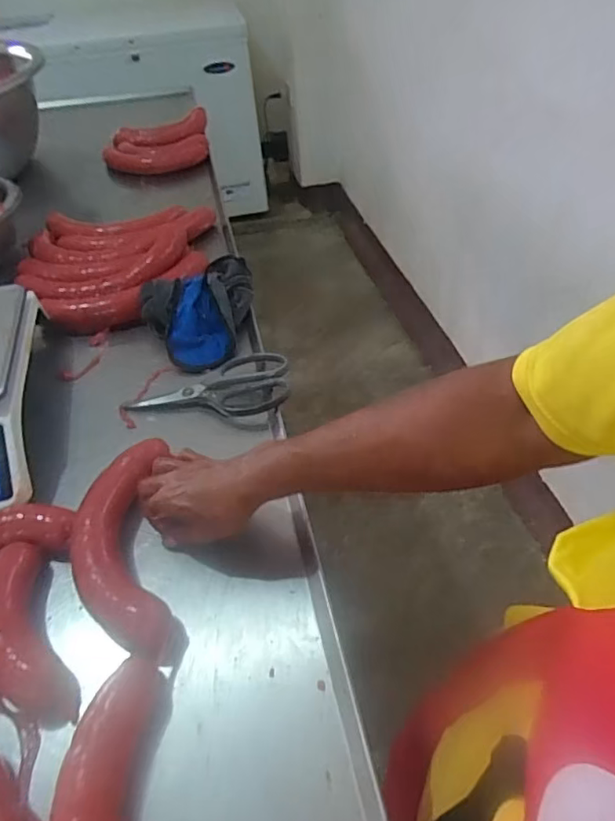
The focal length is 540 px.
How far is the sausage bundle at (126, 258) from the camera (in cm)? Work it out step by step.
Edges: (16, 274), (207, 264)
Real size: about 30.2 cm
Apparent size = sqrt((207 - 16)^2 + (274 - 264)^2) = 191 px
Distance = focal length * real size / apparent size = 540 * 30.2 / 191 = 85.4 cm
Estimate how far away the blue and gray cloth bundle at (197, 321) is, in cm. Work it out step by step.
Edges: (142, 316), (252, 277)
Real size: about 15.9 cm
Apparent size = sqrt((252 - 142)^2 + (316 - 277)^2) = 117 px
Distance = focal length * real size / apparent size = 540 * 15.9 / 117 = 73.4 cm
